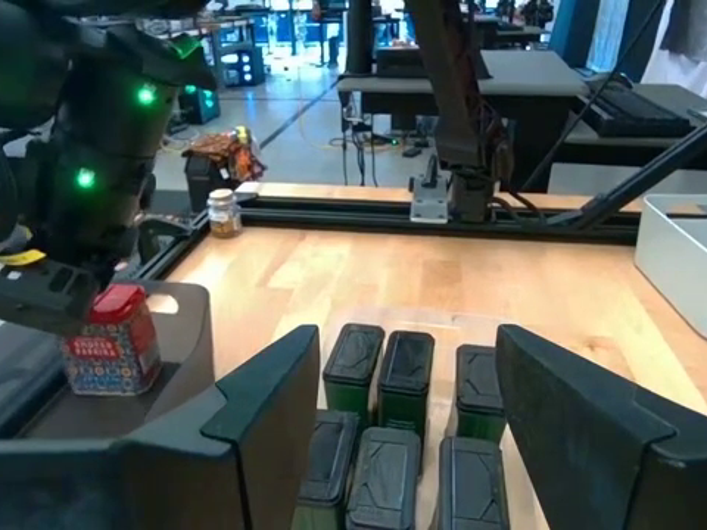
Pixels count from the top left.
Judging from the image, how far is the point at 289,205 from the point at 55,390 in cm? 41 cm.
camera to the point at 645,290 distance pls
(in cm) 52 cm.
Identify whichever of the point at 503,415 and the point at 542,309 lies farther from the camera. The point at 542,309.
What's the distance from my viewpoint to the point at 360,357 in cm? 31 cm.
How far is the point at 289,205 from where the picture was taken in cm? 72 cm.
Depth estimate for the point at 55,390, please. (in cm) 40 cm.
